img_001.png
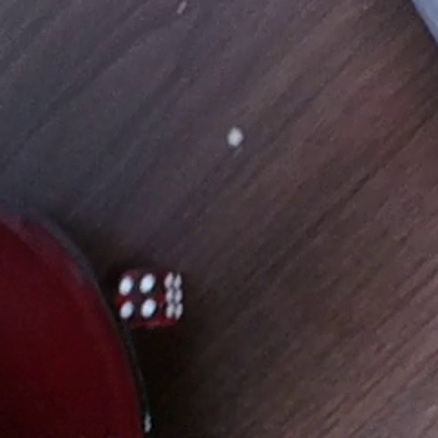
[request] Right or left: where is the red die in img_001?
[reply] left
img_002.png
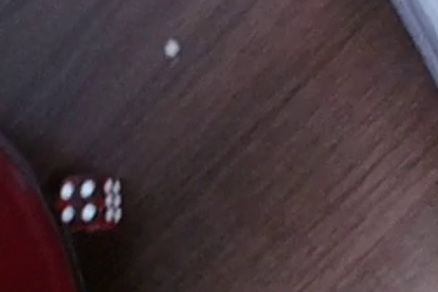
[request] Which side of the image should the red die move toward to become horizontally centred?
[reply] right
